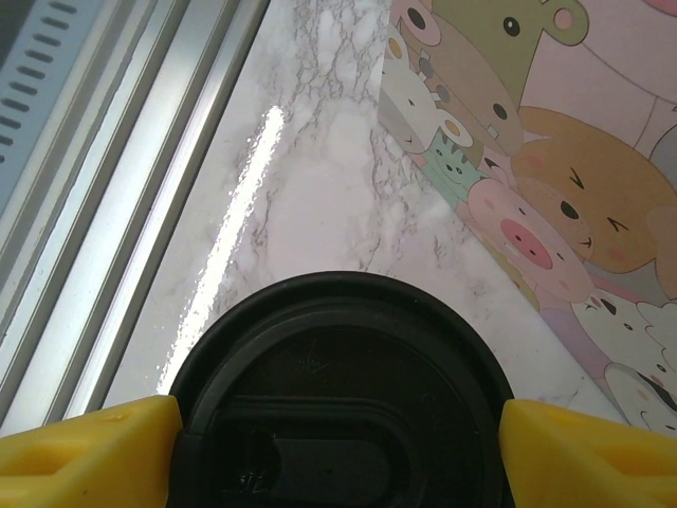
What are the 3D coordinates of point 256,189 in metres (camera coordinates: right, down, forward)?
(-0.045, -0.037, 0.229)

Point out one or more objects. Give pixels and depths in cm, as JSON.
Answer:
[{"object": "takeout coffee", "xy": [339, 372], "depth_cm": 9.1}]

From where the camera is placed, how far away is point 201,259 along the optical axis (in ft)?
0.734

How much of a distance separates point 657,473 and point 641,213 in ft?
0.236

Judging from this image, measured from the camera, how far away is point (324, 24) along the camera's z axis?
24.3 cm

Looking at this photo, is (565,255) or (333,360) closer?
(333,360)

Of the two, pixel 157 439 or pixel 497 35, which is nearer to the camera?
pixel 157 439

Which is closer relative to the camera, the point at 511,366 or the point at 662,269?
the point at 662,269

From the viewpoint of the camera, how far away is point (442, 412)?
0.295 feet

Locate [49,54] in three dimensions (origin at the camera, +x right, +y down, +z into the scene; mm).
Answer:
(-172, -120, 245)

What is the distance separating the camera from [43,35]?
0.247 meters

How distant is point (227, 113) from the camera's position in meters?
0.236

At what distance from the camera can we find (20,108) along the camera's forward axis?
0.241 m

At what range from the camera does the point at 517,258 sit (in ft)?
0.657

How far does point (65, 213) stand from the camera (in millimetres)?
231

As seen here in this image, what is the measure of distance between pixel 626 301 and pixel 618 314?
0.048ft

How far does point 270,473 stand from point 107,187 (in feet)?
0.670

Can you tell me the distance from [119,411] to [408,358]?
6.0 centimetres
